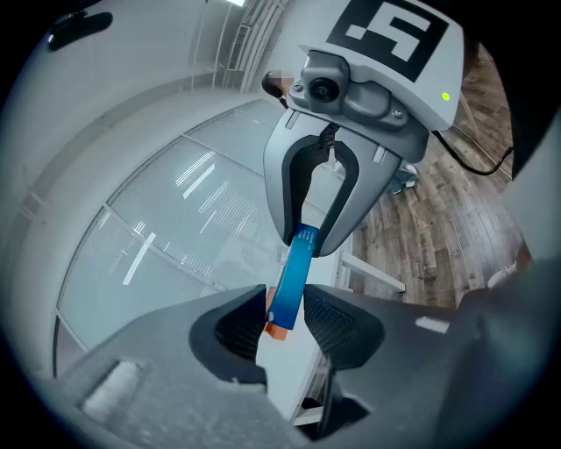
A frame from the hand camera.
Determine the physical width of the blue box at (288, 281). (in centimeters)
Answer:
To grasp the blue box at (288, 281), the gripper must open about 1.9 cm.
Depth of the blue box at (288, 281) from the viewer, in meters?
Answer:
The z-distance from the camera to the blue box at (288, 281) is 0.097 m.
